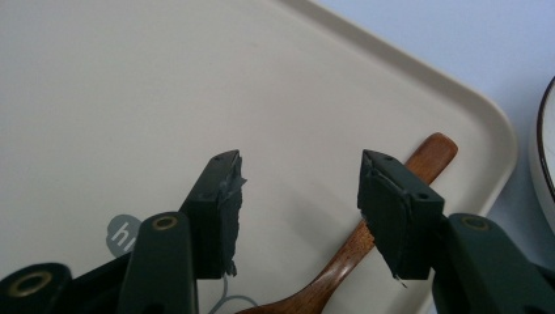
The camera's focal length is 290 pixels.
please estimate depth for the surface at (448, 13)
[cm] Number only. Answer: 20.7
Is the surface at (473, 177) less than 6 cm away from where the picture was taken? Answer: no
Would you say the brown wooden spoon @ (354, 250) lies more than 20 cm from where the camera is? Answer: no
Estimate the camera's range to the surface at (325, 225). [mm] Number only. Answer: 139
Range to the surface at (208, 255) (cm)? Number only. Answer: 7.4
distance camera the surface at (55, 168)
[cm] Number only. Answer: 15.7
